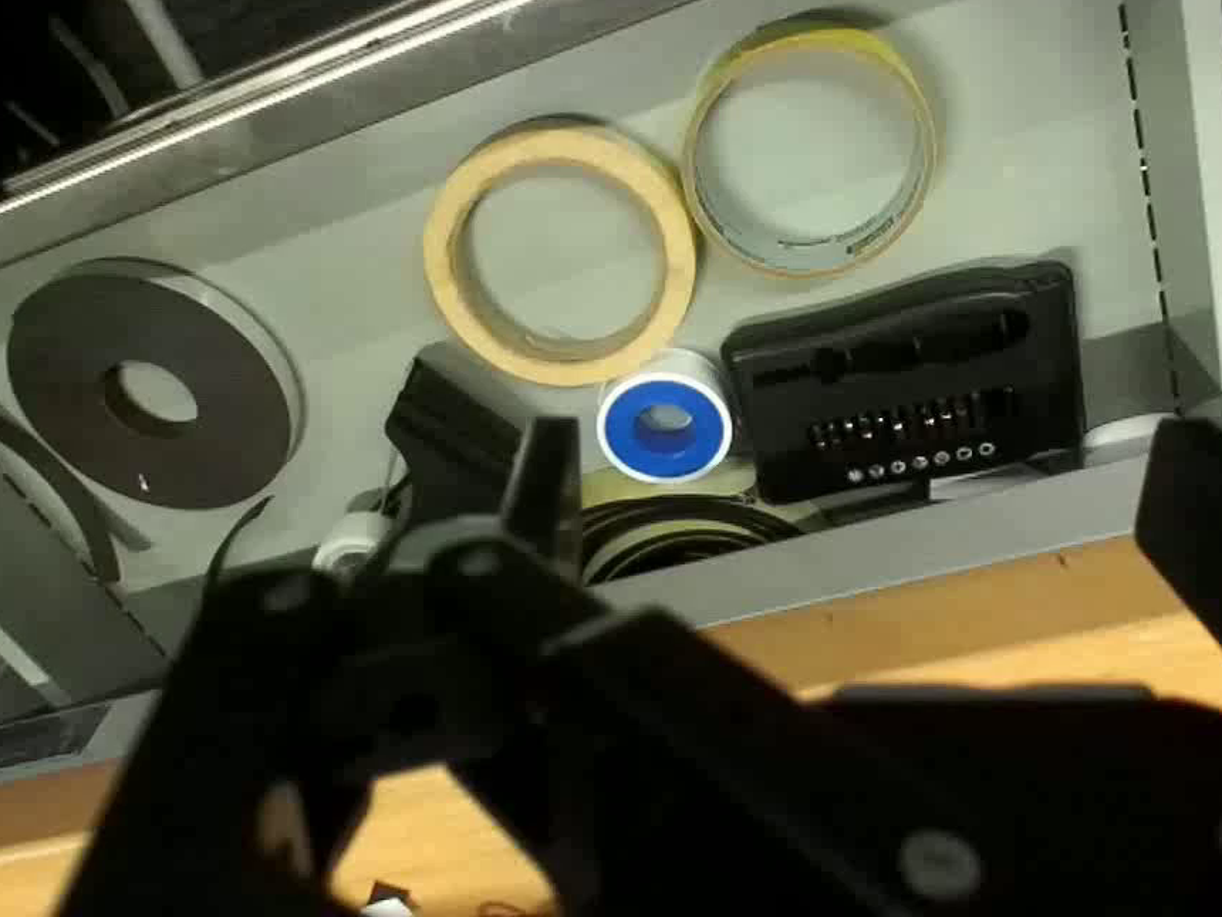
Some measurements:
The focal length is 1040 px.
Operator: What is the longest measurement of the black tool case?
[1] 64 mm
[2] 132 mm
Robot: [2]
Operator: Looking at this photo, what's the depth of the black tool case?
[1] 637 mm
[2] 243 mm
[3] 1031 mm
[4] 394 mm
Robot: [4]
